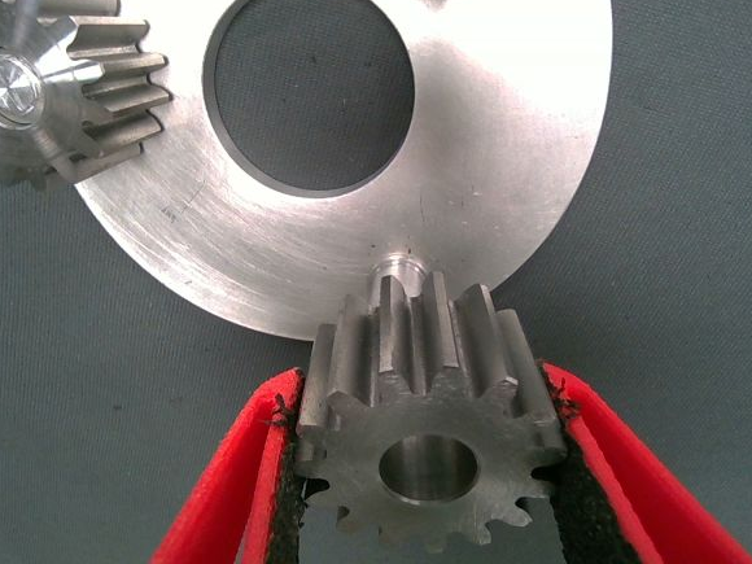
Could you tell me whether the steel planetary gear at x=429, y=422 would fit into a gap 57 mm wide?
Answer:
Yes
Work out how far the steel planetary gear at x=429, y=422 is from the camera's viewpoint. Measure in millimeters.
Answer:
73 mm
